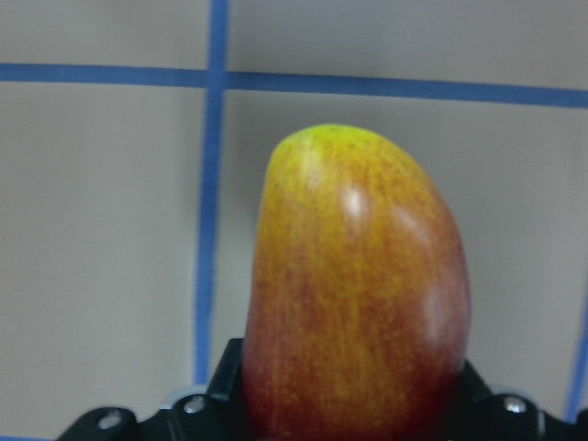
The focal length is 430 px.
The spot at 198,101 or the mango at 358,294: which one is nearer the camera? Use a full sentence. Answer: The spot at 198,101 and the mango at 358,294 differ in depth, and the closer of them is the mango at 358,294.
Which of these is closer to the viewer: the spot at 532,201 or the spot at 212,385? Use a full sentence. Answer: Weighing the spot at 532,201 against the spot at 212,385 for camera distance, the nearer is the spot at 212,385.
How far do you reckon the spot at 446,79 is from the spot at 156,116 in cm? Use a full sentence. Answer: A straight line from the spot at 446,79 to the spot at 156,116 would be 15.6 centimeters long.
